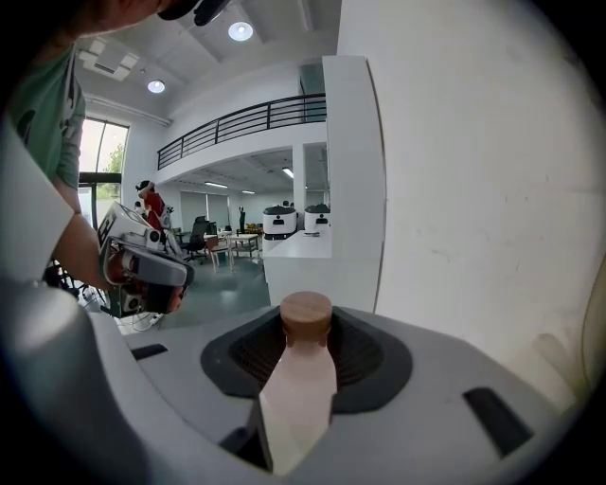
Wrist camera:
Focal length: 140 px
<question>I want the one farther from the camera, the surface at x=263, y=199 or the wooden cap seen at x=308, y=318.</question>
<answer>The surface at x=263, y=199 is the more distant one.</answer>
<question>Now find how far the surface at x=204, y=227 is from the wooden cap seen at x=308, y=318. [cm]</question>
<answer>Roughly 384.6 cm.</answer>
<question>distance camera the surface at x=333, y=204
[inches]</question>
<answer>I'd estimate 24.3 in.</answer>
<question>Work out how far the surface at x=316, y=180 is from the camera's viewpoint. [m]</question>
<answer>4.878 m, roughly.</answer>
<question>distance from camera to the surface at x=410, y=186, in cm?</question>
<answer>Looks like 37.2 cm.</answer>
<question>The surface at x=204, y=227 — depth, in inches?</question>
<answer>The camera is 120.0 in from the surface at x=204, y=227.</answer>
